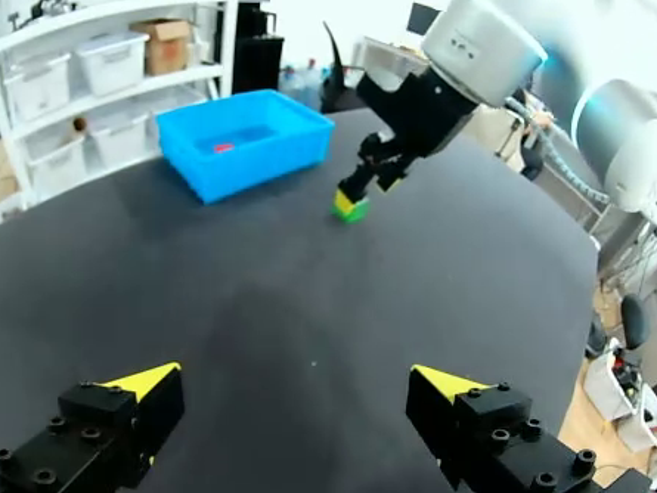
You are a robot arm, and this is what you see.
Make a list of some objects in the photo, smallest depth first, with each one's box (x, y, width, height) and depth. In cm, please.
- blue plastic bin: [156, 90, 178, 114], 44.3 cm
- white plastic basket: [75, 31, 74, 65], 93.3 cm
- white metal shelf: [3, 65, 220, 75], 97.2 cm
- brown cardboard box: [131, 19, 61, 56], 104.4 cm
- white plastic basket: [30, 136, 57, 62], 112.7 cm
- white plastic basket: [90, 114, 58, 53], 126.7 cm
- black computer monitor: [406, 3, 34, 32], 219.5 cm

